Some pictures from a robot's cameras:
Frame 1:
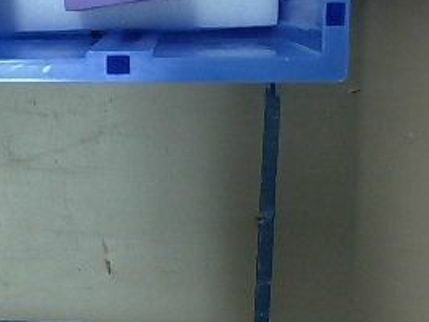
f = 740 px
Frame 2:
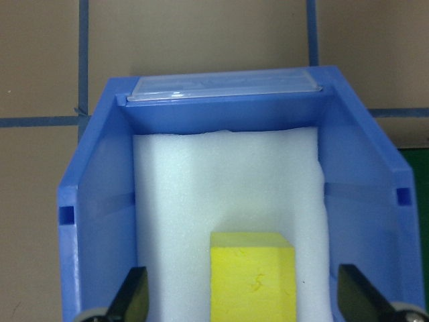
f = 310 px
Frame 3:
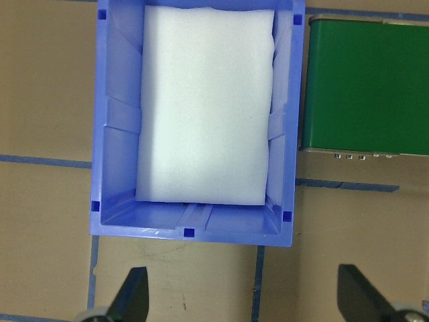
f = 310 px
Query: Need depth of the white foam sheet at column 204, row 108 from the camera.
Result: 40.4 centimeters
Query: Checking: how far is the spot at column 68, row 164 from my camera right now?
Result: 44.8 centimeters
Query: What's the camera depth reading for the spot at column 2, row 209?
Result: 45.4 centimeters
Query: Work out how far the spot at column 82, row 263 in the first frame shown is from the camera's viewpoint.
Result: 48.3 centimeters
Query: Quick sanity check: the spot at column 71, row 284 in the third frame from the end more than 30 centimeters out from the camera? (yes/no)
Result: Yes
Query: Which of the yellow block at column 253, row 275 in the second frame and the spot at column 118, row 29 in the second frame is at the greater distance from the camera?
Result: The spot at column 118, row 29 in the second frame
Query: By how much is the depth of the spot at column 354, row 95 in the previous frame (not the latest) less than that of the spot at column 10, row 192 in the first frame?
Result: 23.7 centimeters
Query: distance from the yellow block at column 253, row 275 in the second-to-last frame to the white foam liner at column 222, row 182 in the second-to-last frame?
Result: 9.0 centimeters
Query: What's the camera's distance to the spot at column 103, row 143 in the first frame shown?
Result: 46.6 centimeters
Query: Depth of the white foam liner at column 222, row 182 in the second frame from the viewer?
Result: 27.8 centimeters
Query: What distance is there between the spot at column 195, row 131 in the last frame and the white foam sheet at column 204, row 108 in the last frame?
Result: 3.2 centimeters
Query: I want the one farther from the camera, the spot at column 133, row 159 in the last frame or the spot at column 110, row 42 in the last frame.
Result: The spot at column 133, row 159 in the last frame
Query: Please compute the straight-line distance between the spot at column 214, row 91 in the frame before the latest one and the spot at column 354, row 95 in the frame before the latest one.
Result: 10.7 centimeters
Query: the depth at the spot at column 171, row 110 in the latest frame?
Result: 40.6 centimeters
